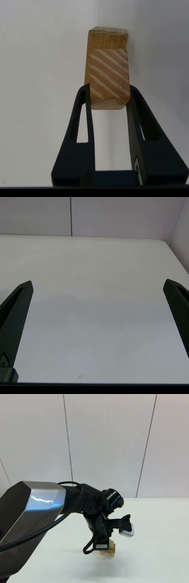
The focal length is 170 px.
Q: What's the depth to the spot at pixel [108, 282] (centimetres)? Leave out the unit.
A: 46.2
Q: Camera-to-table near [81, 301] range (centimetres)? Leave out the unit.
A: 39.6
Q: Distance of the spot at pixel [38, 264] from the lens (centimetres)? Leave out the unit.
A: 52.4
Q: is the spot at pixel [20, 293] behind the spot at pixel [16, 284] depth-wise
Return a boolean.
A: False
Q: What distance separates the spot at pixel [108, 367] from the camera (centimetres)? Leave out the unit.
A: 27.6
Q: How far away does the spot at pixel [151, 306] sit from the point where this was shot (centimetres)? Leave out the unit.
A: 39.5
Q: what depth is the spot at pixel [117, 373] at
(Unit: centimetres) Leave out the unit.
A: 26.9
